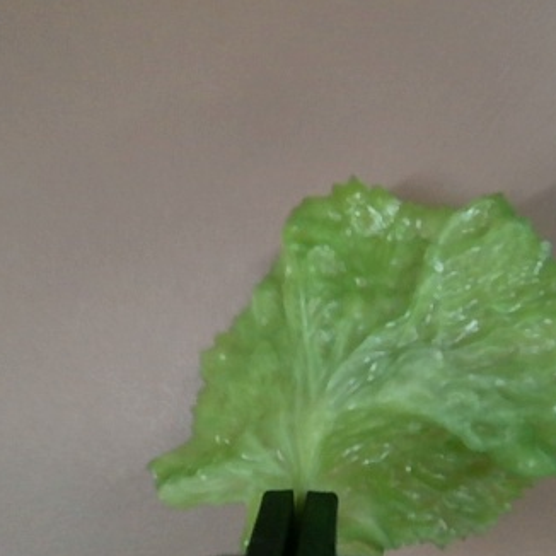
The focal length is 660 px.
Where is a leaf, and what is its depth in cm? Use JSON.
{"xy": [410, 376], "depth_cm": 17.3}
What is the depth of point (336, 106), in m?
0.249
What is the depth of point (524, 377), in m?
0.173
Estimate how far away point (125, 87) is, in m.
0.263
